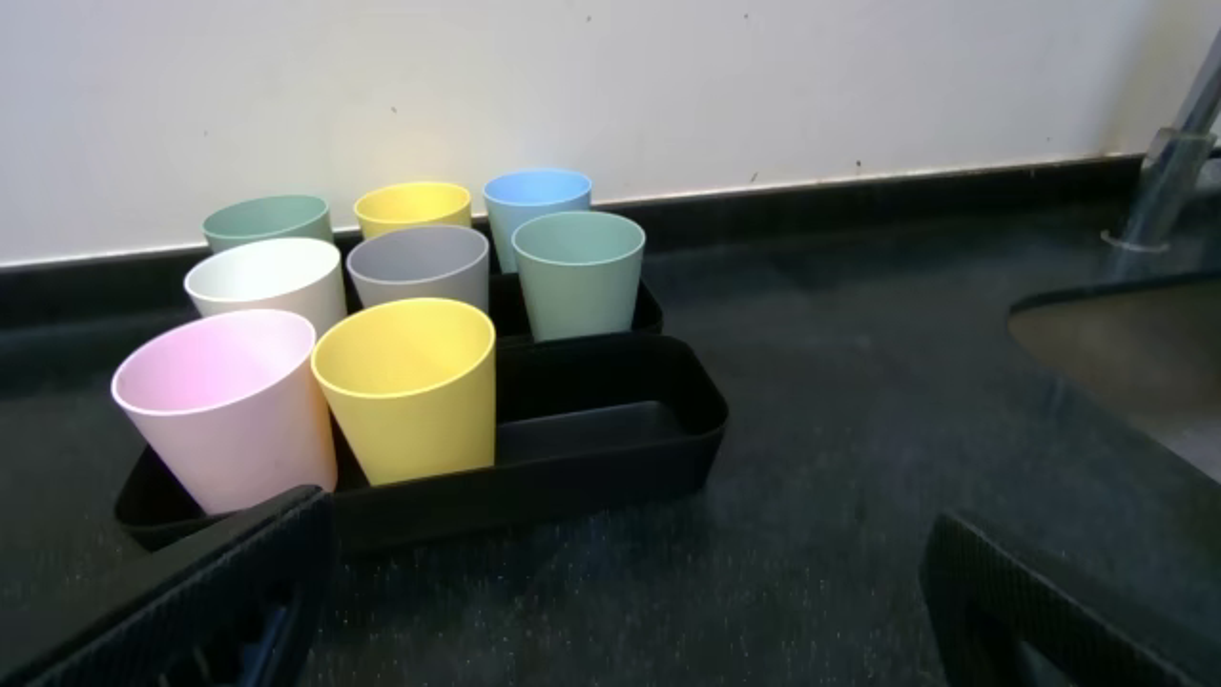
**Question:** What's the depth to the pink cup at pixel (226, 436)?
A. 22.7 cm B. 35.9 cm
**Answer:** A.

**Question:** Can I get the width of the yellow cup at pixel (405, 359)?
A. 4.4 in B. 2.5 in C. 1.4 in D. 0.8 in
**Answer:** B.

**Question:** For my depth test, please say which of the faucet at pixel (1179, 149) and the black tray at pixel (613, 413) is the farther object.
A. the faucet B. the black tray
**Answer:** A.

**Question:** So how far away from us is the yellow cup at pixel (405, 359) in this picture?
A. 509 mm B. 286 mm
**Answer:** B.

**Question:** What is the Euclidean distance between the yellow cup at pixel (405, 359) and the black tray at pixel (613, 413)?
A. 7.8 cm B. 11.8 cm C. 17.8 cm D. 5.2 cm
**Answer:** B.

